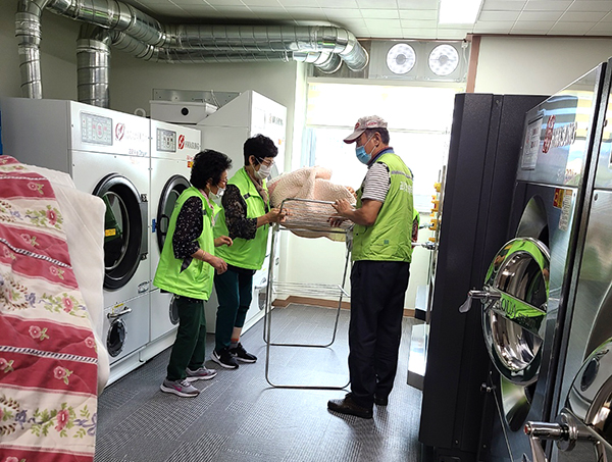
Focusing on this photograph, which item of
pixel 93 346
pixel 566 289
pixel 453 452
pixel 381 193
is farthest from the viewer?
pixel 381 193

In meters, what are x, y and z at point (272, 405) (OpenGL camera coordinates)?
(-0.20, -1.05, -2.95)

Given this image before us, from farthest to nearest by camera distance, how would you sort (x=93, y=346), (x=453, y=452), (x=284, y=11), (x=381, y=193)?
(x=284, y=11)
(x=381, y=193)
(x=453, y=452)
(x=93, y=346)

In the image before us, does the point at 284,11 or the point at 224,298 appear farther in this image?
the point at 284,11

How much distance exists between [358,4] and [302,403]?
10.1 feet

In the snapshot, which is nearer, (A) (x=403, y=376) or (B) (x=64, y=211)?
(B) (x=64, y=211)

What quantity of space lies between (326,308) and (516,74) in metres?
2.94

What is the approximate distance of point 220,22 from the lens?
4652 millimetres

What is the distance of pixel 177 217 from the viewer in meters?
2.77

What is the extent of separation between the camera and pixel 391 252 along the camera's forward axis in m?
2.71

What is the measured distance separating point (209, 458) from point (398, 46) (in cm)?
425

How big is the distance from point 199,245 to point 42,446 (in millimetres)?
2130

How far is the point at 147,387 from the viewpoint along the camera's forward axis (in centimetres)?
309

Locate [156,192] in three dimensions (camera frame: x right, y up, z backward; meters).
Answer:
(-1.03, 0.27, -3.39)

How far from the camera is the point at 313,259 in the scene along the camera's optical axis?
5430 millimetres

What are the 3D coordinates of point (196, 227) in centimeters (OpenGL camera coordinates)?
(-62, 2, -278)

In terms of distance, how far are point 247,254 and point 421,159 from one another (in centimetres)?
272

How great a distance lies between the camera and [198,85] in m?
5.09

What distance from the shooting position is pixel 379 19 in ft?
14.4

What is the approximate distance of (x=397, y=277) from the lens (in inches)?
110

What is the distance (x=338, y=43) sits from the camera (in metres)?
4.40

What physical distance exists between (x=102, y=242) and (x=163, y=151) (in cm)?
256

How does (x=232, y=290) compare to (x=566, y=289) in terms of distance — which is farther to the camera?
(x=232, y=290)
